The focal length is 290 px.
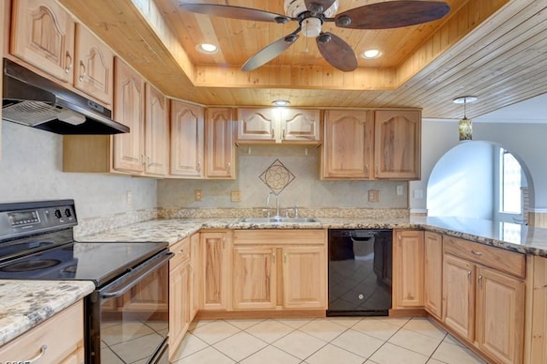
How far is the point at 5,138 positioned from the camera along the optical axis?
1429 mm

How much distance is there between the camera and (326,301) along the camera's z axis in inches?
107

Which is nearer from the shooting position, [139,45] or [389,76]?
[139,45]

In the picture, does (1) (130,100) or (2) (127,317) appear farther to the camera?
(1) (130,100)

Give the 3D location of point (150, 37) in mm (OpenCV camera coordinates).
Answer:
(-712, -840, 1681)

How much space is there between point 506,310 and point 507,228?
0.76 metres

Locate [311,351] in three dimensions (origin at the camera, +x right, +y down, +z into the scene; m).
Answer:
(0.29, 1.27, 2.19)

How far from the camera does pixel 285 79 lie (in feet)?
8.13

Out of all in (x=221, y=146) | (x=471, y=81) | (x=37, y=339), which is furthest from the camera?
(x=221, y=146)

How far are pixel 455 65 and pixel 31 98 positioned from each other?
246 cm

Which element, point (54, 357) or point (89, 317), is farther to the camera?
point (89, 317)

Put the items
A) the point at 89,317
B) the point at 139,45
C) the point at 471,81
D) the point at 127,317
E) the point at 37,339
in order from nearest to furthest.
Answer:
the point at 37,339 → the point at 89,317 → the point at 127,317 → the point at 139,45 → the point at 471,81

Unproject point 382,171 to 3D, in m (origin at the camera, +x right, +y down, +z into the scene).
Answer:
(1.16, -0.12, 3.08)

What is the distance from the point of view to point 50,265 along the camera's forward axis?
127 centimetres

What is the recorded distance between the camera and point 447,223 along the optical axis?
2.67 meters

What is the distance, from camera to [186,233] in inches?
87.2

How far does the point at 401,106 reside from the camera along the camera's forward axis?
3.04m

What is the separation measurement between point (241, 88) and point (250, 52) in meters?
0.33

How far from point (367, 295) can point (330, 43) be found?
7.41 feet

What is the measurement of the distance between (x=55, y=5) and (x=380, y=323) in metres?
3.16

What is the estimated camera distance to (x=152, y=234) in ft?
6.87

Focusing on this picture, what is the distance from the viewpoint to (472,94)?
2673mm

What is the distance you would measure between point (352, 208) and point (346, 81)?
1.48 metres
